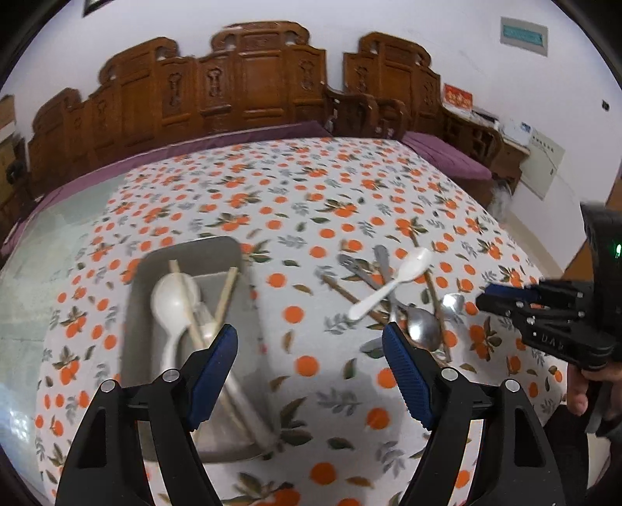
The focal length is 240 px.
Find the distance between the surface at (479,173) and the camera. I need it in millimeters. 889
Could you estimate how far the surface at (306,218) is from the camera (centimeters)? 35.7
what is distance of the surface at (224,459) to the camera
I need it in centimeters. 13.9
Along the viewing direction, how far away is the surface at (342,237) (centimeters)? 32.9
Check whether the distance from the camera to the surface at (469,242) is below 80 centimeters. yes
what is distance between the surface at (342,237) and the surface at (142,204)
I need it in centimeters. 39.8
